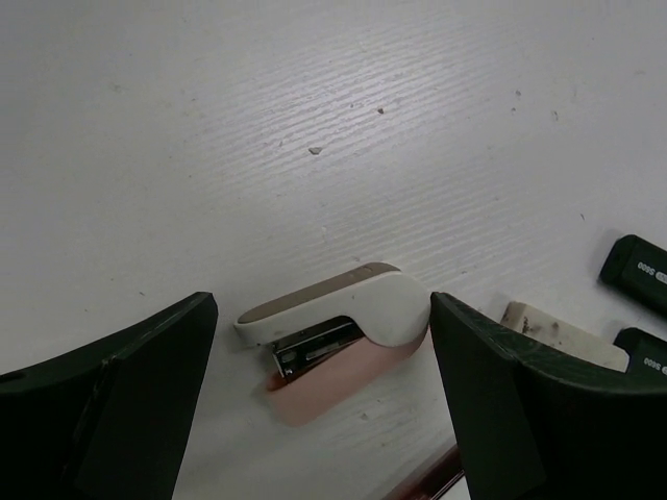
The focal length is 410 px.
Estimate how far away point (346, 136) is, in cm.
15.8
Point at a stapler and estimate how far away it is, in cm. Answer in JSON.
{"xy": [335, 333], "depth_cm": 14.0}
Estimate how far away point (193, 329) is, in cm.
12.7
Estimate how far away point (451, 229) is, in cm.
16.6
